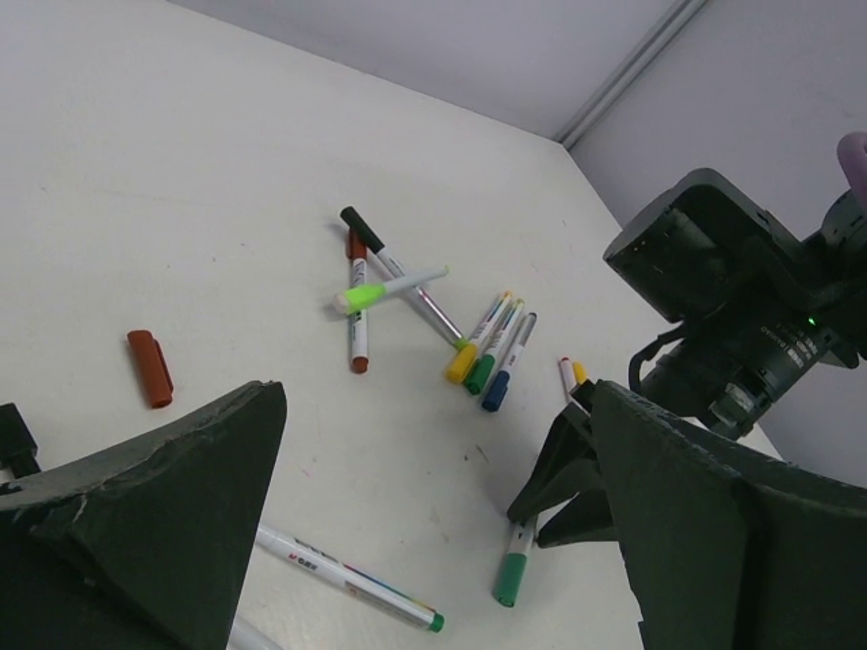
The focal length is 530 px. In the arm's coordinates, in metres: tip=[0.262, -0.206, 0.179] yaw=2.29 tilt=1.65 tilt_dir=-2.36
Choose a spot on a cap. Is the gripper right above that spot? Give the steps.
Cap: at (497, 389)
Going straight down, the gripper lands at: (243, 572)
Gap right in the picture ~ 0.149 m
Gap up in the picture ~ 0.165 m
Picture right, in the arm's axes = (cos(yaw), sin(yaw)) = (cos(2.29), sin(2.29)) = (-0.659, 0.752)
Picture up, in the arm's axes = (-sin(yaw), cos(yaw)) = (-0.752, -0.659)
Move = gap right * picture right + gap up * picture up = 0.149 * (-0.659, 0.752) + 0.165 * (-0.752, -0.659) = (-0.222, 0.003) m
Goal = tip + move = (0.262, -0.206) + (-0.222, 0.003) = (0.040, -0.203) m
Length of the move = sqrt((-0.222)**2 + 0.003**2) = 0.222 m
Lined up (within 0.02 m)? 0.222 >= 0.02, so no
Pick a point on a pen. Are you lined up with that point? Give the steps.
Pen: at (300, 554)
Going straight down, the gripper lands at: (243, 572)
Gap right in the picture ~ 0.024 m
Gap up in the picture ~ 0.012 m
Picture right, in the arm's axes = (cos(yaw), sin(yaw)) = (cos(2.29), sin(2.29)) = (-0.659, 0.752)
Picture up, in the arm's axes = (-sin(yaw), cos(yaw)) = (-0.752, -0.659)
Move = gap right * picture right + gap up * picture up = 0.024 * (-0.659, 0.752) + 0.012 * (-0.752, -0.659) = (-0.025, 0.010) m
Goal = tip + move = (0.262, -0.206) + (-0.025, 0.010) = (0.237, -0.196) m
Length of the move = sqrt((-0.025)**2 + 0.010**2) = 0.027 m
Lined up (within 0.02 m)? 0.027 >= 0.02, so no
